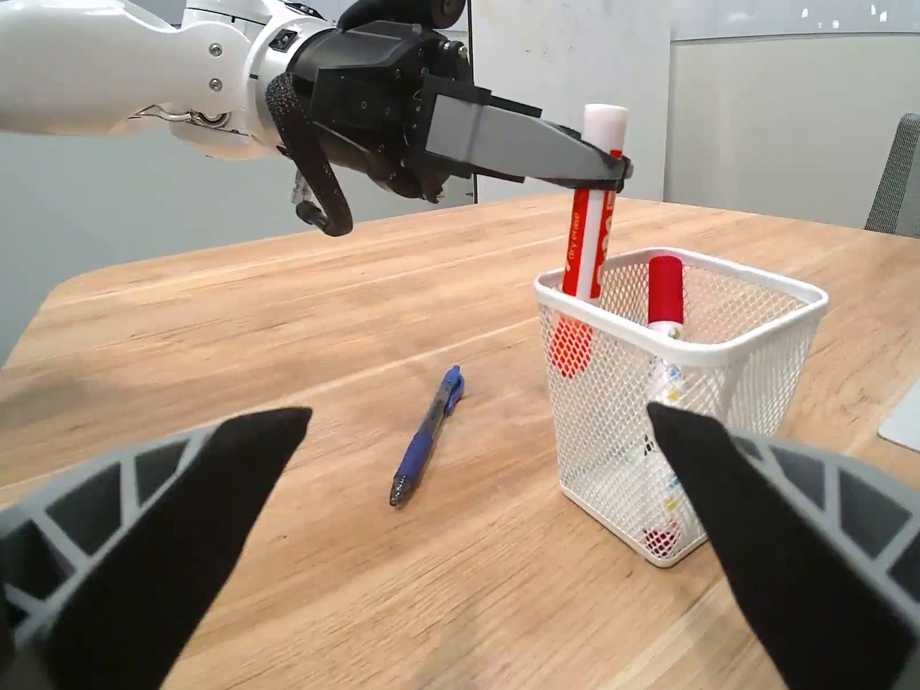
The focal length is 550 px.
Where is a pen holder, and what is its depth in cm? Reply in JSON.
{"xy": [740, 300], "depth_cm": 25.1}
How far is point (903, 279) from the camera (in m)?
0.562
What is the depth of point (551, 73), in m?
2.292
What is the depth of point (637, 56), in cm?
256.9
